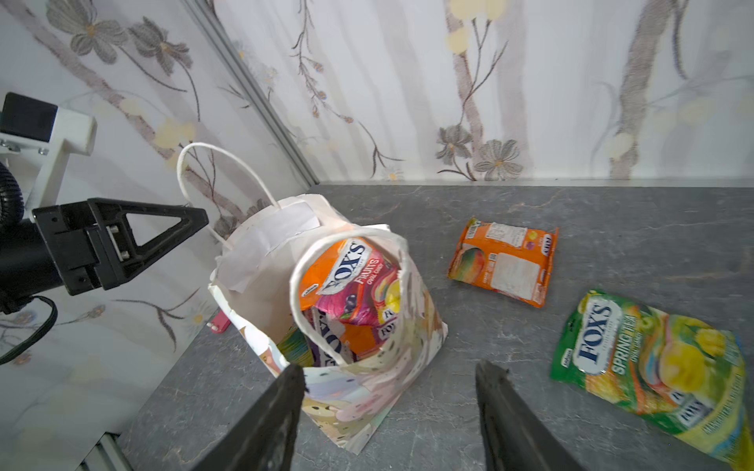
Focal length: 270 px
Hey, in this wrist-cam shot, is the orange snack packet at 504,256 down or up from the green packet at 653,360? Up
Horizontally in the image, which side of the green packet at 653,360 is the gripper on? Left
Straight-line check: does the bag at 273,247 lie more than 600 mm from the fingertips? No
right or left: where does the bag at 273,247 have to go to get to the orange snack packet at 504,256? Right
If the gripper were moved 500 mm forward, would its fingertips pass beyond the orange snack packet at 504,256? Yes
